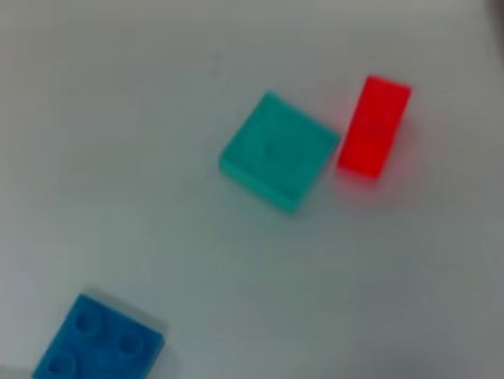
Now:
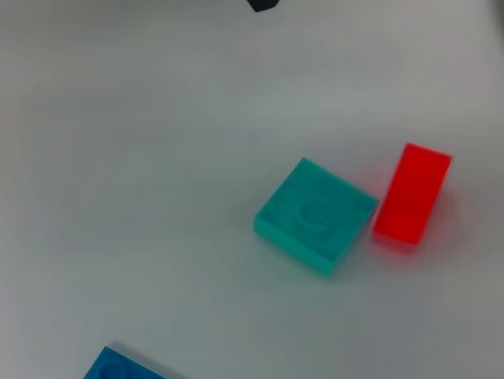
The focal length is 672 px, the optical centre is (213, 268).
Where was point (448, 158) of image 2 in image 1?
[409, 90]
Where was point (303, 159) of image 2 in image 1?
[267, 94]
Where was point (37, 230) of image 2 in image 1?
[5, 178]
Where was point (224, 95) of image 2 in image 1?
[186, 25]
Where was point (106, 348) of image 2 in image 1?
[81, 295]
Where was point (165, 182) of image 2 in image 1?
[130, 122]
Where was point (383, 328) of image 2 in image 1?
[345, 262]
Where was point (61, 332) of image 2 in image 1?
[37, 280]
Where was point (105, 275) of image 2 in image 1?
[76, 222]
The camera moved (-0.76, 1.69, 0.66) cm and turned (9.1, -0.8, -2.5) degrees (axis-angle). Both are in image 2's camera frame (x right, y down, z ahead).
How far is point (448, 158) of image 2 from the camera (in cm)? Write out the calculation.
In image 1: (409, 90)
Lens distortion: small
With the camera's turn undone = (409, 90) rotated by (-9.1, 0.8, 2.5) degrees = (419, 209)
Disparity in y = 209 - 158 = 51 px
Pixels from centre = 209 - 268 = -59 px
Depth = (focal length * move down - pixels from centre * move ahead) / disparity = (672 * 1.69 - (-59) * 0.66) / 51 = (1135.68 - (-38.94)) / 51 = 1174.62 / 51 = 23.0 cm
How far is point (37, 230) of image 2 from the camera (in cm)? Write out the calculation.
In image 1: (5, 178)
Lens distortion: small
With the camera's turn undone = (5, 178) rotated by (-9.1, 0.8, 2.5) degrees = (19, 277)
Disparity in y = 277 - 230 = 47 px
Pixels from centre = 277 - 268 = 9 px
Depth = (focal length * move down - pixels from centre * move ahead) / disparity = (672 * 1.69 - 9 * 0.66) / 47 = (1135.68 - 5.94) / 47 = 1129.74 / 47 = 24.0 cm
